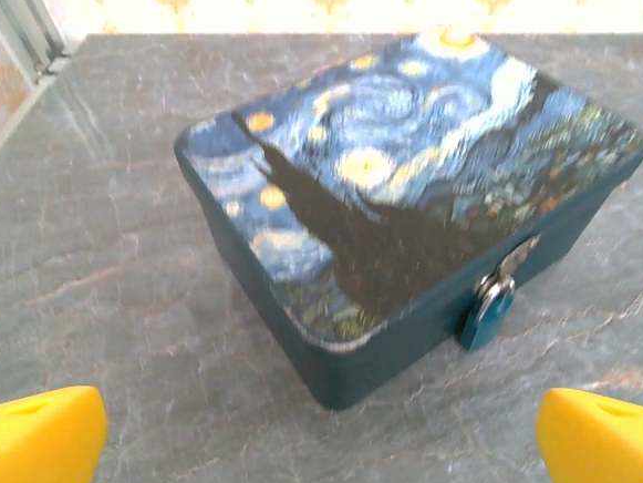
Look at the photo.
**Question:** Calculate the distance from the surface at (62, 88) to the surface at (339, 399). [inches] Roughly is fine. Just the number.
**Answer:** 14

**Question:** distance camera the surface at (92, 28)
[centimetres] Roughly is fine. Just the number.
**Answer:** 42

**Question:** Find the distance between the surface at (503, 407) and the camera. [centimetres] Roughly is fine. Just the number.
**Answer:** 19

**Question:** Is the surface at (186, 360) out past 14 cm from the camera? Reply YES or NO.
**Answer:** YES

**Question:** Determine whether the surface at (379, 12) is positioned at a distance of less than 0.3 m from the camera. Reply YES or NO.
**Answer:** NO

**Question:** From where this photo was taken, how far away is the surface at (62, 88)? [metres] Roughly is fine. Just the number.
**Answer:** 0.36

